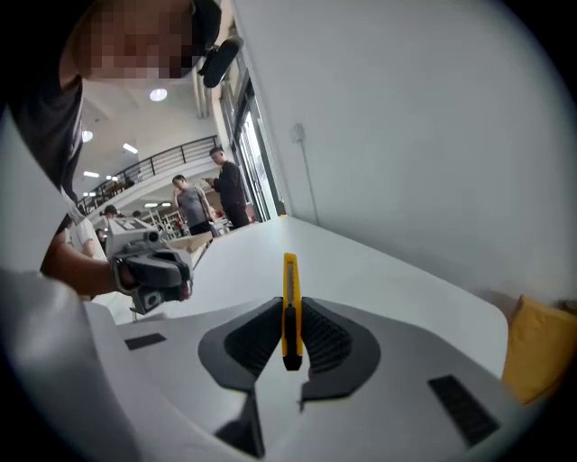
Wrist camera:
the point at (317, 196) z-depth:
28.9 inches
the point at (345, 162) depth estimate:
19.5 inches
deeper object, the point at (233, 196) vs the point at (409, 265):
the point at (233, 196)
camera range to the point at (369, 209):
18.7 inches
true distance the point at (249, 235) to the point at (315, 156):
24.4 inches
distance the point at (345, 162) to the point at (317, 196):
10.4 inches
